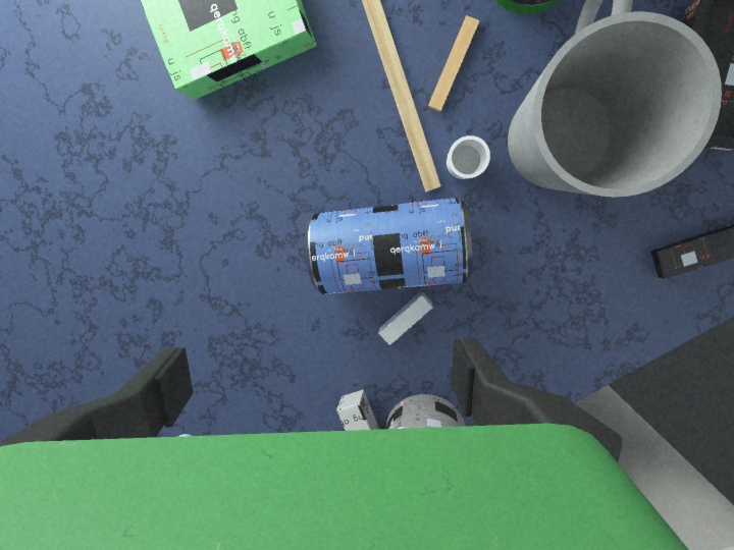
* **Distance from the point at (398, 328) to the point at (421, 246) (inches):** 3.6
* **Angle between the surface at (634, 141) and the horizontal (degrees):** 86
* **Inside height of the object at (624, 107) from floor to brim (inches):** 4.0
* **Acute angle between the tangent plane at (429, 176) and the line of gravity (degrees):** 90
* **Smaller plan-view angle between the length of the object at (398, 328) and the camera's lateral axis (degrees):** 44
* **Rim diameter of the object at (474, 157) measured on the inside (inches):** 1.0
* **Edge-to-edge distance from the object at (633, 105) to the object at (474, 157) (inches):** 0.7
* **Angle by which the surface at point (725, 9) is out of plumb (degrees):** 90
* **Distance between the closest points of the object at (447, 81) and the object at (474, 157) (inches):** 1.2
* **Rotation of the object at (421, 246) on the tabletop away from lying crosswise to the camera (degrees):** 6
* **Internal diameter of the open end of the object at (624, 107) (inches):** 3.5
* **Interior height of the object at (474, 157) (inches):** 1.0
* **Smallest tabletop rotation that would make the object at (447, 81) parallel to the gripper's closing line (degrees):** 66
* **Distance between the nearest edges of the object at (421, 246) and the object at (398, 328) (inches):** 0.5
